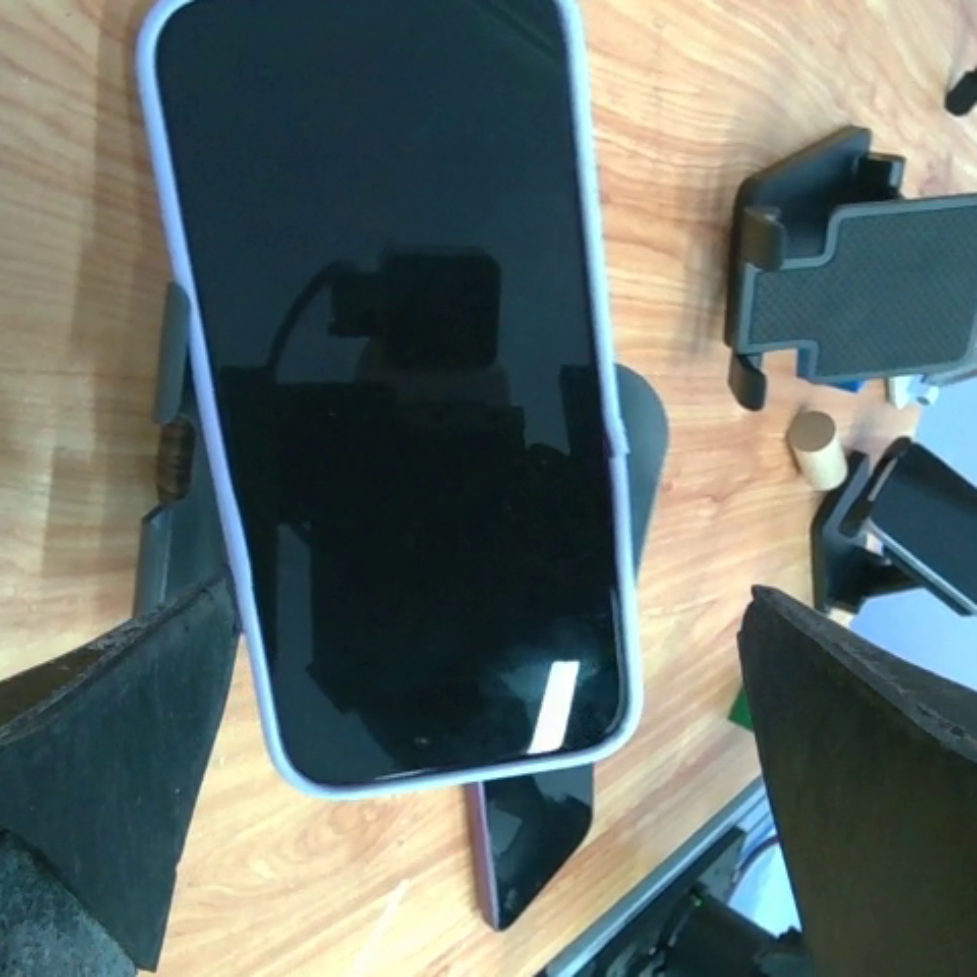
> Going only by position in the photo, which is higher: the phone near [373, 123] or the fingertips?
In the photo, the phone near [373, 123] appears higher than the fingertips.
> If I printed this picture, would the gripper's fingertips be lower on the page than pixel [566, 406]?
Yes.
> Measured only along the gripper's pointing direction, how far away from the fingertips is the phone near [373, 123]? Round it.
Looks like 0.06m.
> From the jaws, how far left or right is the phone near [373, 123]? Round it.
Roughly 0.02m left for the phone near [373, 123].
